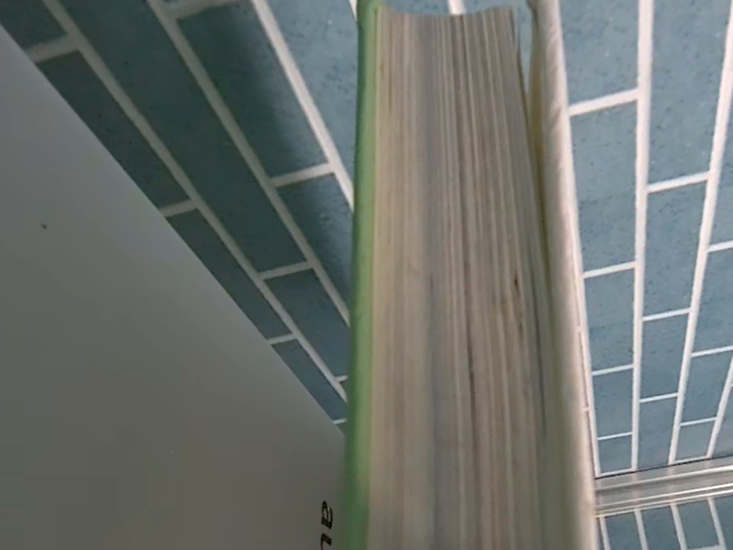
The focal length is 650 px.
Given 10 inches, is pixel column 65, row 279 nearer the camera than that? (Y/N) Y
How far does pixel column 696, row 126 lie from the point of view of this shot, in inches? around 13.7 inches
I'd like the distance from the camera to pixel column 620, row 322. Measure in inches. around 18.7 inches
How far off is pixel column 72, row 231 from whoever took this picture, in inches? around 5.0 inches
Is it the case that pixel column 63, row 191 is closer to the camera than pixel column 589, row 127? (Y/N) Y
Find the distance between pixel column 637, row 304 and the camera. Measure in inches. around 17.9 inches
From pixel column 63, row 191, how far is pixel column 620, row 322, in inches? around 16.8 inches
